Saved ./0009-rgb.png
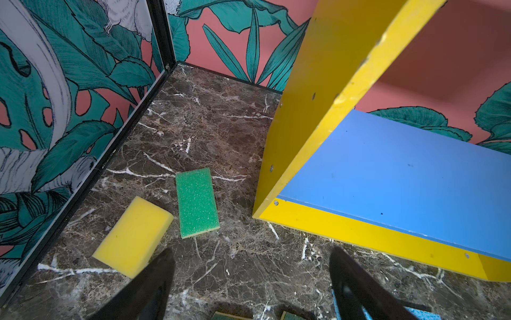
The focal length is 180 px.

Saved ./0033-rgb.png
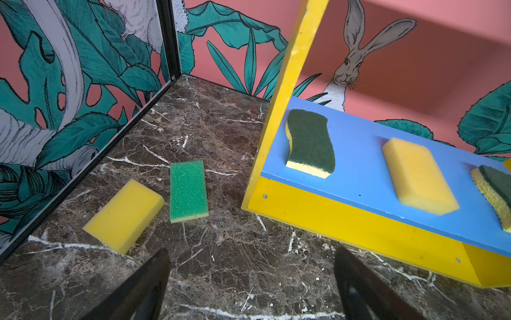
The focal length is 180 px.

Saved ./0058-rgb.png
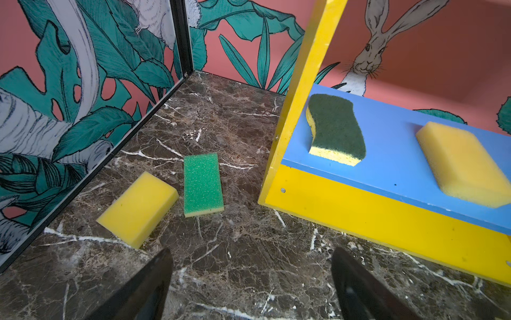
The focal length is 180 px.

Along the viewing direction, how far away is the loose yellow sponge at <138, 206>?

29.2 centimetres

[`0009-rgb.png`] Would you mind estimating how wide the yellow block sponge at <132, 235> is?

7.5 centimetres

